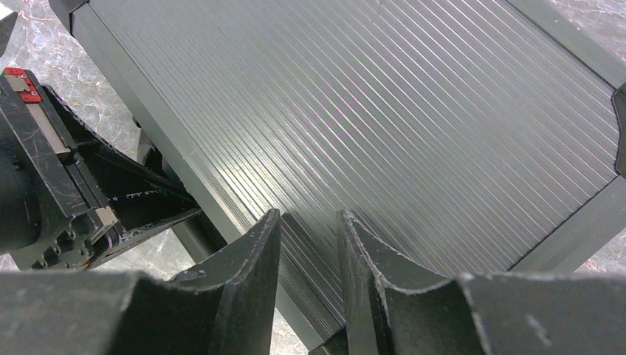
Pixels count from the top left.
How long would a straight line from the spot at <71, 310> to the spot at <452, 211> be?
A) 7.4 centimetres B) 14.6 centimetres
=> B
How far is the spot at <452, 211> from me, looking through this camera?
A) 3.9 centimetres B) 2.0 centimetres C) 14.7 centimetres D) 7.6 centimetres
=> C
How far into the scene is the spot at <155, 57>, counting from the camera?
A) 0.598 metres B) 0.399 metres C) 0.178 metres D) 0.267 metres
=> C
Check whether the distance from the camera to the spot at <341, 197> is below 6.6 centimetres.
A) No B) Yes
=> A
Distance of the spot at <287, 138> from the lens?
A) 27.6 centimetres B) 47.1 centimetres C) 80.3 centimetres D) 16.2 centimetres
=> D
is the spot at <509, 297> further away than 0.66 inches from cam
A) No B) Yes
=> B
